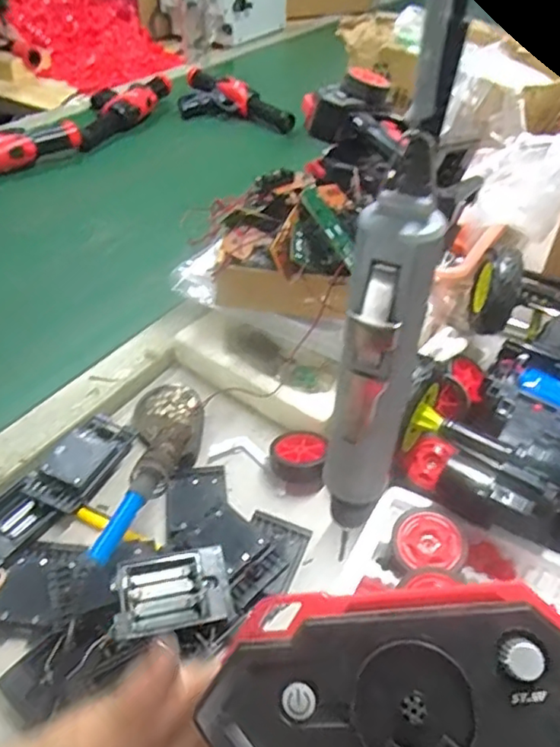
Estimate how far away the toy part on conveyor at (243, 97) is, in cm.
117.6
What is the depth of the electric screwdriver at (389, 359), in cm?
27.0
